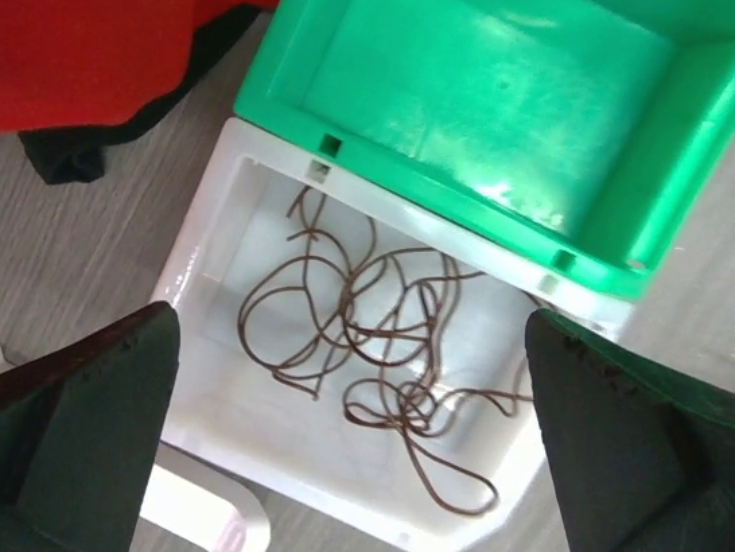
Question: Check: the white bin located at 247,423 lies to the left of the end effector?
Answer: yes

Question: How much left-right adjustment before the fingers are lined up with the green bin located at 512,62 (m)? Just the number. Use signs: + is right.
Answer: +0.072

Question: How far must I push the gripper forward so the fingertips line up with the green bin located at 512,62 (m)? Just the number.
Answer: 0.149

